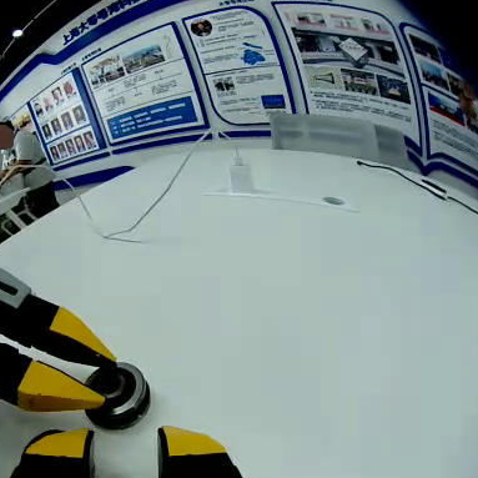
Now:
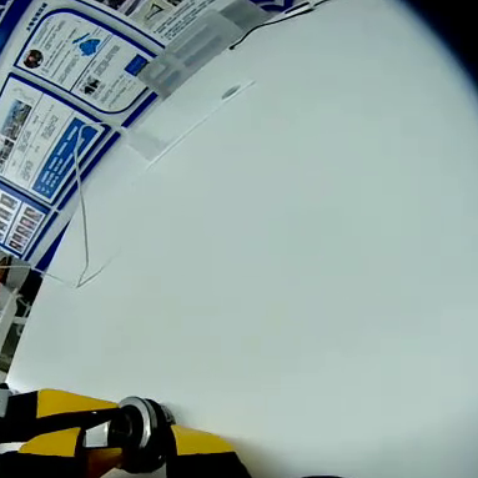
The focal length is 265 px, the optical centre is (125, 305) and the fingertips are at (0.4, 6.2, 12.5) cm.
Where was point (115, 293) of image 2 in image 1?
[142, 272]
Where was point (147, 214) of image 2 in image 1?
[207, 233]
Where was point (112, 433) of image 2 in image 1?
[97, 379]
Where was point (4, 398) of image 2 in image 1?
[23, 292]
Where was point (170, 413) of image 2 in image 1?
[148, 396]
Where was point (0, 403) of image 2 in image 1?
[17, 294]
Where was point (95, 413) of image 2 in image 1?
[97, 356]
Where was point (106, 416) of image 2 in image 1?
[101, 363]
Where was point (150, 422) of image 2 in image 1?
[139, 396]
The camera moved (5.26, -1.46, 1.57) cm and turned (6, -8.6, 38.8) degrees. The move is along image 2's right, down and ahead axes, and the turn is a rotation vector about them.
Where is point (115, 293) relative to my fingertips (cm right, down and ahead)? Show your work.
Same point in image 1: (142, 272)
Lens distortion: small
Corrected for the turn = (142, 272) rotated by (-6, 8.6, -38.8) degrees = (164, 281)
Disparity in x = 164 − 115 = 49 px
Pixels from centre = 164 − 125 = 39 px
Depth = (focal length × move right − pixels from centre × move ahead) / disparity = (265 × 5.26 − 39 × 1.57) / 49 = (1393.9 − 61.23) / 49 = 1332.67 / 49 = 27.2 cm
Right of the camera = (x − centre x) × depth / focal length = (115 − 125) × 27.2 / 265 = -1.0 cm
Down from the camera = (y − centre y) × depth / focal length = (293 − 305) × 27.2 / 265 = -1.2 cm
Offset = (right, down, depth) − fingertips = (-1.0, -1.2, 27.2) − (0.4, 6.2, 12.5) = (-1.4, -7.4, 14.7) cm
Between the fingers? no
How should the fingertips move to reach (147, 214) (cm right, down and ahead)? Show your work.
Same point in image 1: (207, 233)
Lens distortion: small
Corrected for the turn = (207, 233) rotated by (-6, 8.6, -38.8) degrees = (190, 209)
Disparity in x = 190 − 147 = 43 px
Pixels from centre = 190 − 125 = 65 px
Depth = (focal length × move right − pixels from centre × move ahead) / disparity = (265 × 5.26 − 65 × 1.57) / 43 = (1393.9 − 102.05) / 43 = 1291.85 / 43 = 30.0 cm
Right of the camera ≈ 2.6 cm
Down from the camera ≈ -10.8 cm
Offset = (right, down, depth) − fingertips = (2.6, -10.8, 30.0) − (0.4, 6.2, 12.5) = (2.2, -17.0, 17.5) cm
Between the fingers? no
